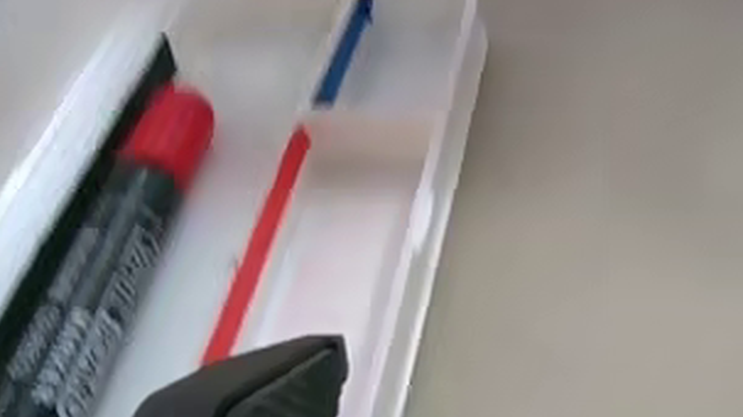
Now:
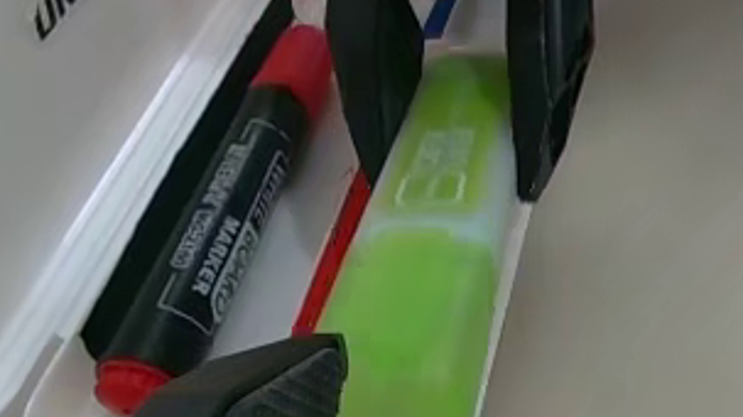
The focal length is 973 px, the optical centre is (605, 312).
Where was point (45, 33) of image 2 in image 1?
out of view
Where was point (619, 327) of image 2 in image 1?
out of view
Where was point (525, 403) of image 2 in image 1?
out of view
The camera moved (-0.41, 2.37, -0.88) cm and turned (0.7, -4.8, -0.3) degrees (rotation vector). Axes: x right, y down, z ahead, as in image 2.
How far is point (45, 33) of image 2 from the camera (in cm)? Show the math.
In image 1: out of view, so can't triangulate
Depth by eye ≈ 19.4 cm
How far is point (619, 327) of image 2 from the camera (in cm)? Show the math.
In image 1: out of view, so can't triangulate
Depth by eye ≈ 21.0 cm
